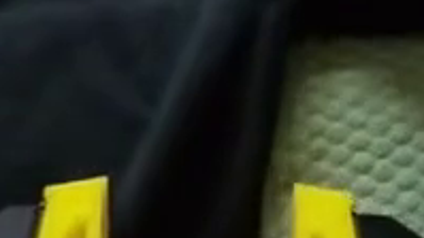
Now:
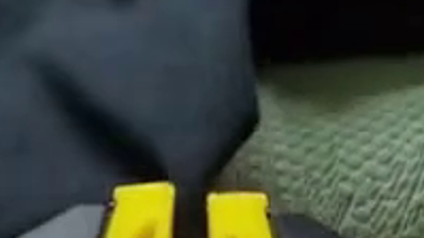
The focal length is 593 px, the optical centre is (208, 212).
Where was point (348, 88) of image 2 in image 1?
out of view
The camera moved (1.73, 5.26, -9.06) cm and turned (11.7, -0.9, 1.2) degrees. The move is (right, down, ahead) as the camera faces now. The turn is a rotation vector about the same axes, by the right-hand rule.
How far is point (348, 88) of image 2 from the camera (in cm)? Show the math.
Same point in image 1: out of view, so can't triangulate
Depth: about 27.0 cm
